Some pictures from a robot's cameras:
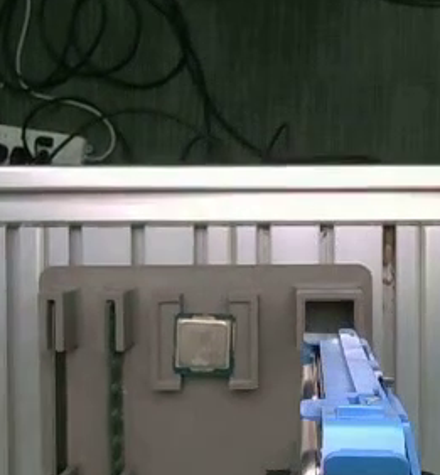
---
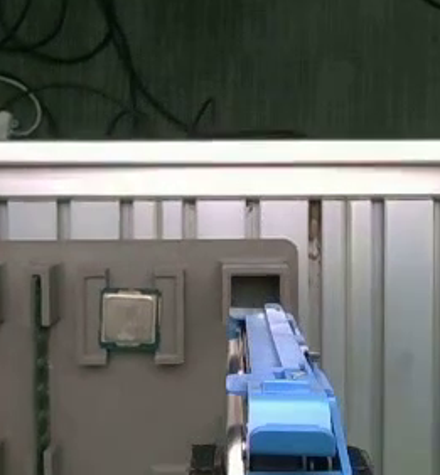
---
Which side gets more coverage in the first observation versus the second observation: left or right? left
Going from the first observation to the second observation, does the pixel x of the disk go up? no
